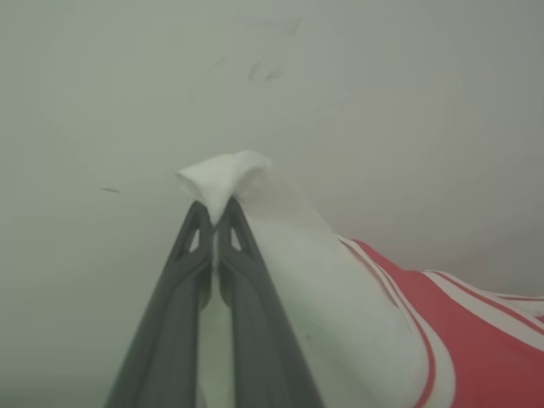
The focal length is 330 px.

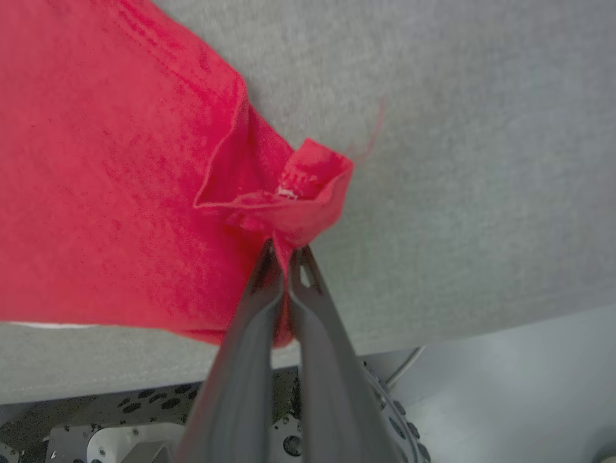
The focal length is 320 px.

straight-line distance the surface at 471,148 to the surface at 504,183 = 19 mm.
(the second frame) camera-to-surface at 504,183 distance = 125 mm.
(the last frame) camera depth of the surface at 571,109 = 119 mm.
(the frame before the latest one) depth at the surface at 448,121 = 273 mm.
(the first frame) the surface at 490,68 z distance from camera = 258 mm.
